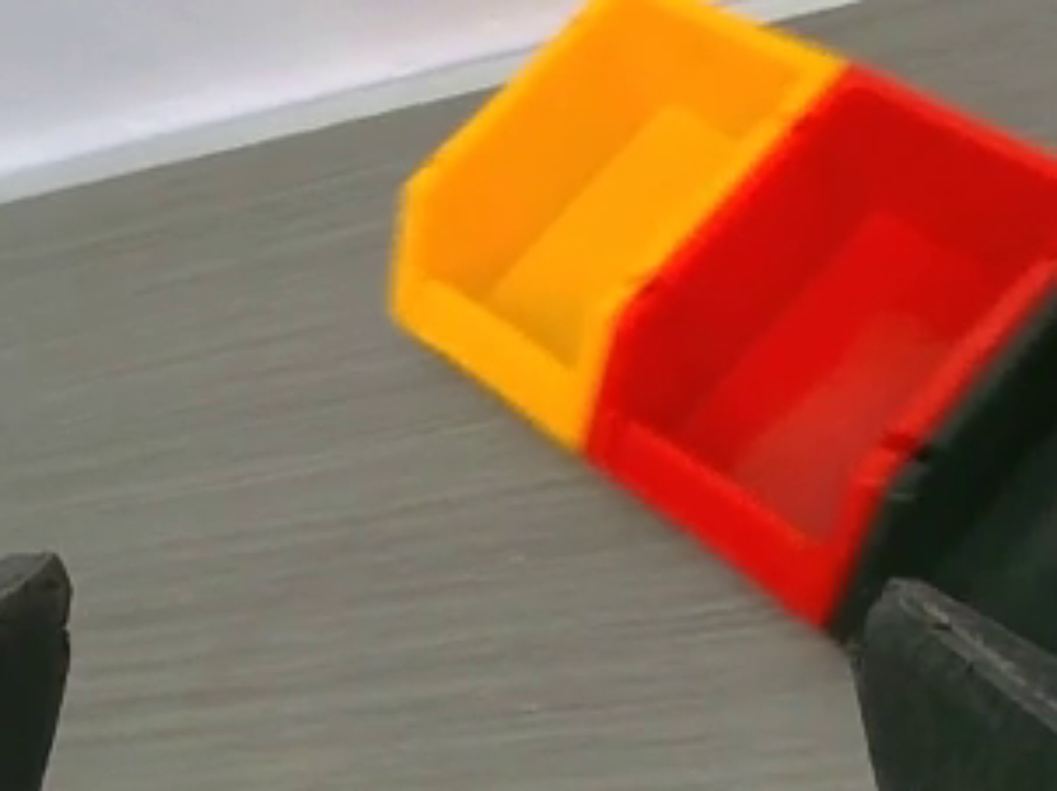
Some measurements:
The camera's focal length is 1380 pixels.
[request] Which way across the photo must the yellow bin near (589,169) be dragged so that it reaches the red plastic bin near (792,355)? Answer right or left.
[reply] right
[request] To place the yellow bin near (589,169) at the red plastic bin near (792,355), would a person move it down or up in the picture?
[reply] down
